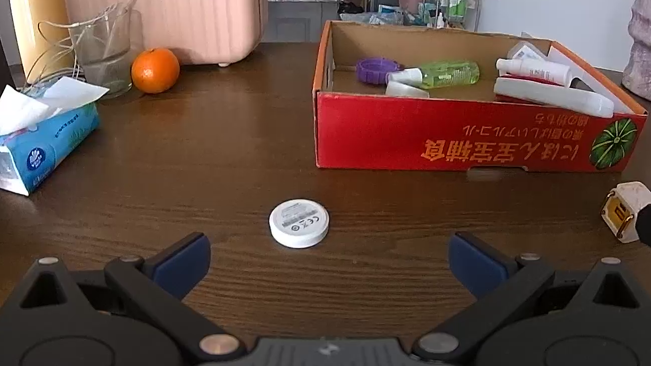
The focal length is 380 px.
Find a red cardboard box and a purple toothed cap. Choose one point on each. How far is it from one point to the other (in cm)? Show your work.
Red cardboard box: at (459, 129), depth ≈ 28.6 cm
Purple toothed cap: at (372, 70), depth ≈ 45.3 cm
Gap in the image plane ≈ 9.3 cm
Depth gap = 45.3 − 28.6 = 16.7 cm
Distance = √(gap in the image plane² + depth gap²) = √(9.3² + 16.7²) = 19.1 cm
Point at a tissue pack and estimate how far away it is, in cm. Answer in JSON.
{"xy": [13, 163], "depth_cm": 24.4}
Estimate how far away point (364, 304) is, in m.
0.205
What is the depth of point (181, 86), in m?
0.461
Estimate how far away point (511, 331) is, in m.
0.059
